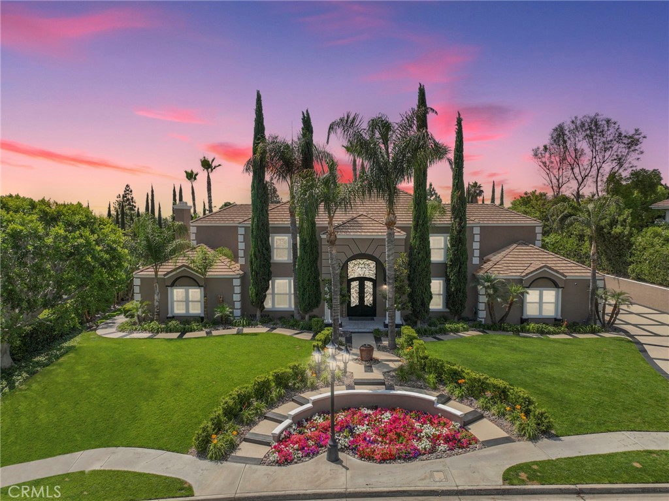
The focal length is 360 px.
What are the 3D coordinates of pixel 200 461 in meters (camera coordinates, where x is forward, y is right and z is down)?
(9.87, -3.69, 5.83)

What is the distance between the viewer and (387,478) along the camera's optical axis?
9.12 metres

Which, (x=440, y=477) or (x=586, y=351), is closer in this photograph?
(x=440, y=477)

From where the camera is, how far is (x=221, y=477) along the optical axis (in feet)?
30.2

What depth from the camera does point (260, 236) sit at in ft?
73.5

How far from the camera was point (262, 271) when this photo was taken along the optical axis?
2238 cm

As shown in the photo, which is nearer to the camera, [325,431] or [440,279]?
[325,431]

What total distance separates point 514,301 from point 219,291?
59.1 feet

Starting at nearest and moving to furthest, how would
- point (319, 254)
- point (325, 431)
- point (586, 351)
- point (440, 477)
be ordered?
point (440, 477), point (325, 431), point (586, 351), point (319, 254)

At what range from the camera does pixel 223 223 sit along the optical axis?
2434 cm

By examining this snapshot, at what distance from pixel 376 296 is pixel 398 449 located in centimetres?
1345

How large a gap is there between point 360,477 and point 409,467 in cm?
140

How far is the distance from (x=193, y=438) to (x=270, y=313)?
509 inches

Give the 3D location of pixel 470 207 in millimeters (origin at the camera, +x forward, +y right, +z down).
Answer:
(25797, 9797, -3116)

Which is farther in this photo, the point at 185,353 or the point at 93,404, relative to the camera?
the point at 185,353

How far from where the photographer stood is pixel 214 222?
80.1 feet

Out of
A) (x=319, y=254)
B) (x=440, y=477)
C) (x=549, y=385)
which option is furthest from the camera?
(x=319, y=254)

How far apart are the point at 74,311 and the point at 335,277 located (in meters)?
12.3

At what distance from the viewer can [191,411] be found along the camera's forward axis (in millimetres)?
12156

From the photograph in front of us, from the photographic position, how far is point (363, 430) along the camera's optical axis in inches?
441

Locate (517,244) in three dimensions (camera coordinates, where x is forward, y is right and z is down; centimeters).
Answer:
(2386, 1220, -39)

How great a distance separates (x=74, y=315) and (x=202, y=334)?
20.5ft

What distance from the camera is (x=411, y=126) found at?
55.3 feet
